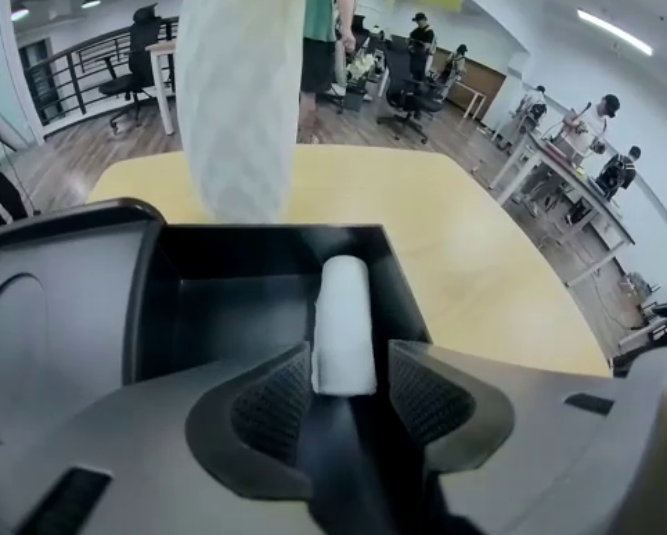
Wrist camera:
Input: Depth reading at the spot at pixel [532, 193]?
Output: 1.80 meters
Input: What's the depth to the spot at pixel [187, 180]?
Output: 0.20 meters
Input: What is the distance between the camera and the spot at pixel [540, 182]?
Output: 1.64 meters
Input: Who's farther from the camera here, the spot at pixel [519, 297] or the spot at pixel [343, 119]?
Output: the spot at pixel [343, 119]
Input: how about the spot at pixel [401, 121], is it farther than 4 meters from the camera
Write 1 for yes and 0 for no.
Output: 0
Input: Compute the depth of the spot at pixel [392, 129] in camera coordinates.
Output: 2.08 meters
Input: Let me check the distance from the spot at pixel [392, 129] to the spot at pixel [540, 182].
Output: 1.91 meters
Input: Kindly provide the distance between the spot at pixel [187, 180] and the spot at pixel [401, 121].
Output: 2.84 meters
